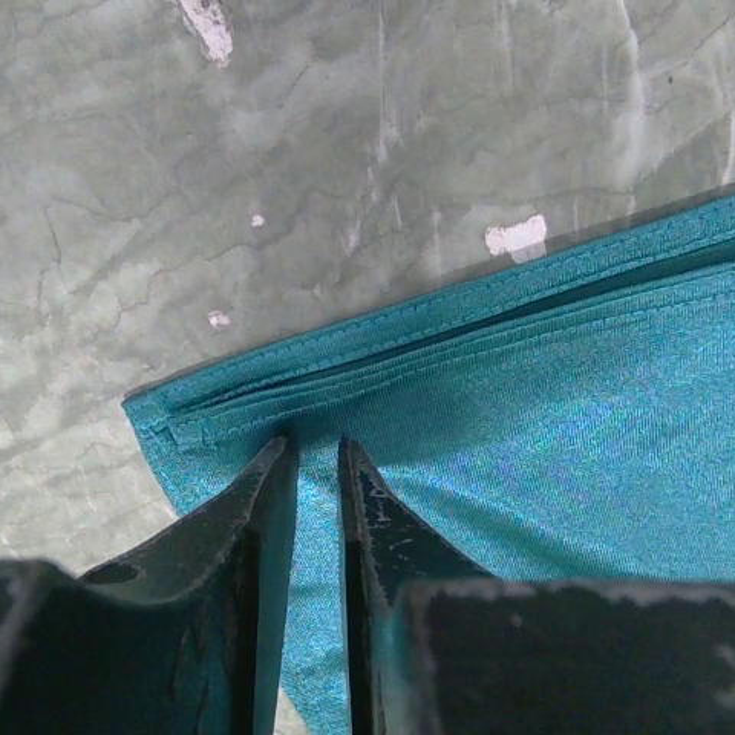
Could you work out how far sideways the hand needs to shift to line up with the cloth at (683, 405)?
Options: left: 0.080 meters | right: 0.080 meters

right: 0.080 meters

